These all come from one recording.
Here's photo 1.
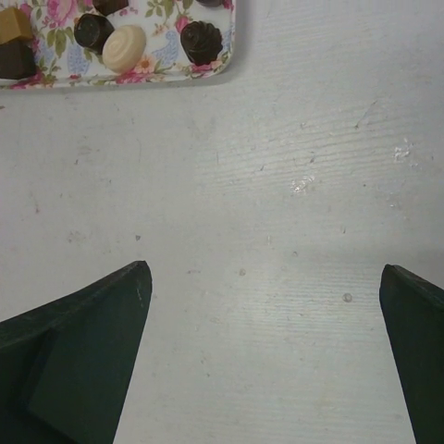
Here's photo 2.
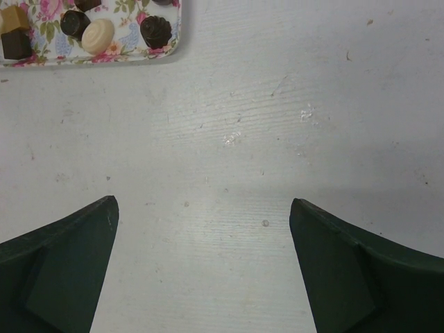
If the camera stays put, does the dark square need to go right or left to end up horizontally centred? Right
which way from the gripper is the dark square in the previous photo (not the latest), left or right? Left
